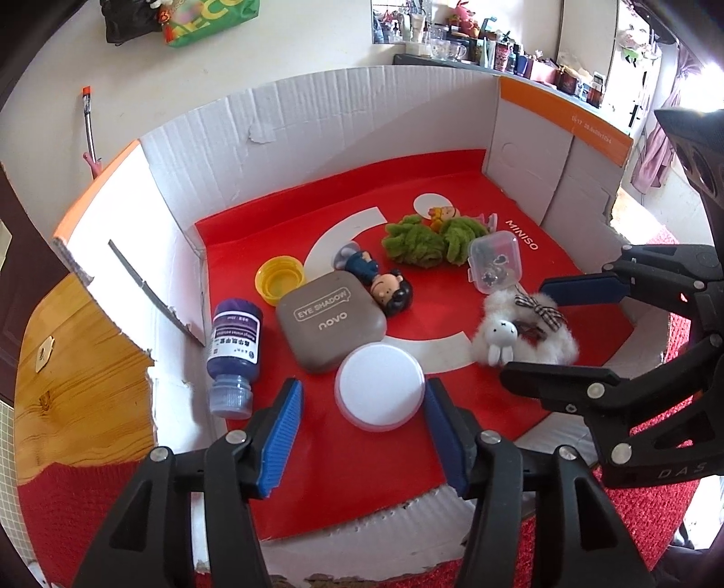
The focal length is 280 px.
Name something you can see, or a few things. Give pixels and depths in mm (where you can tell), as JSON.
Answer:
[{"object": "clear small box", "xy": [496, 262]}, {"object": "boy figurine", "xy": [380, 281], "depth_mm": 142}, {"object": "grey eye shadow case", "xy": [330, 326], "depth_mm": 129}, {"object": "yellow cap", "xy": [279, 279], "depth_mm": 162}, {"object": "purple bottle", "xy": [235, 343], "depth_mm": 118}, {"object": "cardboard box", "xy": [316, 127], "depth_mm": 155}]

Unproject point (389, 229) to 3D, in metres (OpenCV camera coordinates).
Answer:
(0.016, -0.051, 0.162)

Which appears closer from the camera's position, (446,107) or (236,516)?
(236,516)

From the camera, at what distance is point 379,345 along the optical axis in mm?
120

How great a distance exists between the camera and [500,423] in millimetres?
114

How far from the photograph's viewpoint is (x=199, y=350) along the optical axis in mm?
146

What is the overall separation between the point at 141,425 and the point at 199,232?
0.464 feet

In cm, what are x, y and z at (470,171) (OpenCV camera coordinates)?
(10.1, -13.4, 22.3)

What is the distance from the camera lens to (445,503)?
86 millimetres

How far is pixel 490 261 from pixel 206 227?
19.2cm

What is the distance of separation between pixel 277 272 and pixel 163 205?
0.312 feet

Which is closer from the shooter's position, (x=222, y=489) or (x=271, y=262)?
(x=222, y=489)

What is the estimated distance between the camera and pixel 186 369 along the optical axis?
12.1cm

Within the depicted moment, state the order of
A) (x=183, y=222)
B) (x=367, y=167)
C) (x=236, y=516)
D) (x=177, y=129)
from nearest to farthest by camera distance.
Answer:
(x=236, y=516) < (x=177, y=129) < (x=183, y=222) < (x=367, y=167)

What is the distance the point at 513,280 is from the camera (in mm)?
140

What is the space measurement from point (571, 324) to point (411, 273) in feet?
0.36

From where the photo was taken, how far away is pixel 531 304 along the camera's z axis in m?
0.13

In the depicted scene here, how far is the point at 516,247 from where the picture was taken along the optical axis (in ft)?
0.46
